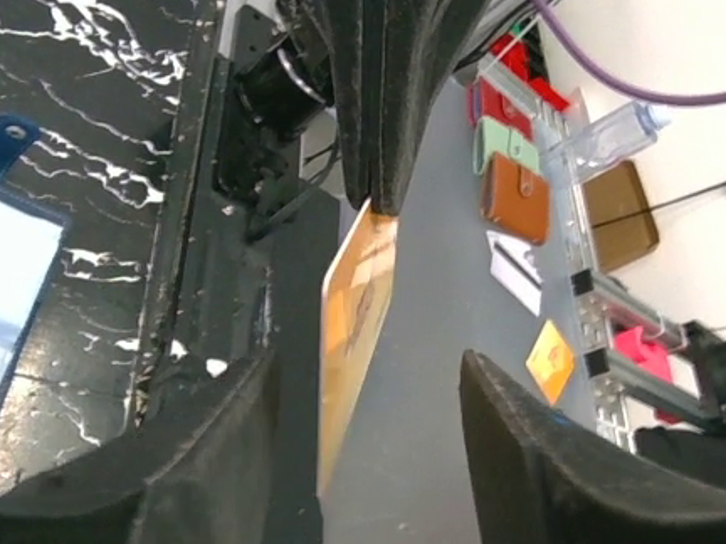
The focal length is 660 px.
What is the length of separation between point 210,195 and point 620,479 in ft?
1.393

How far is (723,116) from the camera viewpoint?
2.492 meters

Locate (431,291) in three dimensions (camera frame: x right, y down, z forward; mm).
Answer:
(63, 18, 604)

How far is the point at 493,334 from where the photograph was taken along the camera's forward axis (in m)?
0.646

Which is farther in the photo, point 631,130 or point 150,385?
point 631,130

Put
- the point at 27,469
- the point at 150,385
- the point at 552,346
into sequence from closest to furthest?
the point at 27,469
the point at 150,385
the point at 552,346

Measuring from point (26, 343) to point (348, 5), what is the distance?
29.1 cm

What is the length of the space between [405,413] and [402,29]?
1.403 feet

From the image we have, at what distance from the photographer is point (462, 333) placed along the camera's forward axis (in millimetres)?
614

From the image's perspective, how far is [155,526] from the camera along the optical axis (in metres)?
0.066

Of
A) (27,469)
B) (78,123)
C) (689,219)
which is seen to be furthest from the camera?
(689,219)

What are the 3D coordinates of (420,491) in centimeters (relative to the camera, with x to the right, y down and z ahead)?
(4.4, 16.6, 49.5)

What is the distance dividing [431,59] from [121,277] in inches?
11.75

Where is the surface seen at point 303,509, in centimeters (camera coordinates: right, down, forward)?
(-3.8, 15.1, 41.6)

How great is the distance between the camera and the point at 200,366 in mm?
409

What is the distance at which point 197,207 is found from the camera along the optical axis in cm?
45.5

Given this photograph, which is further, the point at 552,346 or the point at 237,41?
the point at 552,346

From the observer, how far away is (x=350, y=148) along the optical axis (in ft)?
0.453

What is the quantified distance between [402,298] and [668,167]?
2.376 meters

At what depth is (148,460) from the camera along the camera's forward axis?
8.1 centimetres

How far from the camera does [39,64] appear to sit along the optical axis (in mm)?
412

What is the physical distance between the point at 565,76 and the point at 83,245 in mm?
3136

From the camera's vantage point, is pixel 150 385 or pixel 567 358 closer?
pixel 150 385
